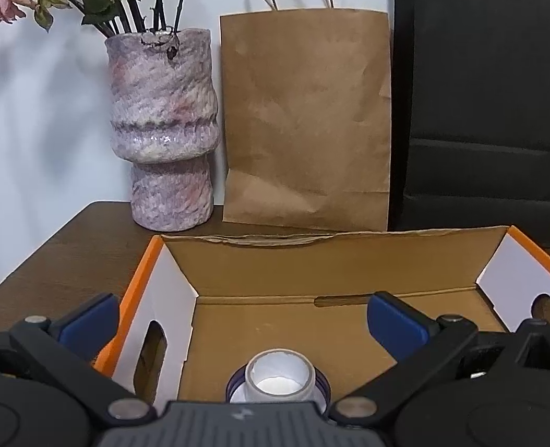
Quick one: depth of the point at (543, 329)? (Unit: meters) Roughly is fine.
Looks like 0.09m.
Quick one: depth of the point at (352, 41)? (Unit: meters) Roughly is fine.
Looks like 0.41m.
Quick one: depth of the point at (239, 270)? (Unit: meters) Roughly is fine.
Looks like 0.34m.
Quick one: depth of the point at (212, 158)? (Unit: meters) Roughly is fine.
Looks like 0.52m.
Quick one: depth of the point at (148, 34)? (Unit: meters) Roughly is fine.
Looks like 0.36m.
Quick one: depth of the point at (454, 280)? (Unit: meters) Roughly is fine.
Looks like 0.36m.
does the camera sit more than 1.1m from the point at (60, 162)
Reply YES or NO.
NO
